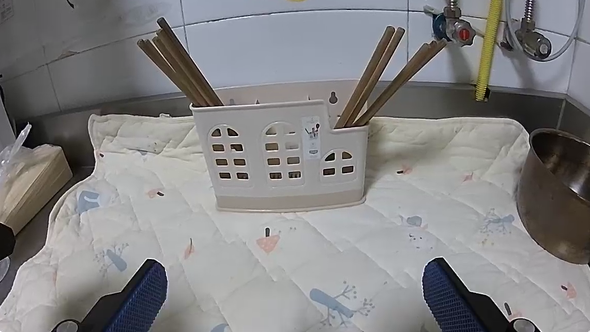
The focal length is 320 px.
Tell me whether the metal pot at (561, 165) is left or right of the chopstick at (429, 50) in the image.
right
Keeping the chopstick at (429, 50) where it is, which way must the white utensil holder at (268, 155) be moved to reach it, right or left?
right
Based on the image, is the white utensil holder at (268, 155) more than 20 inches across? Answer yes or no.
no
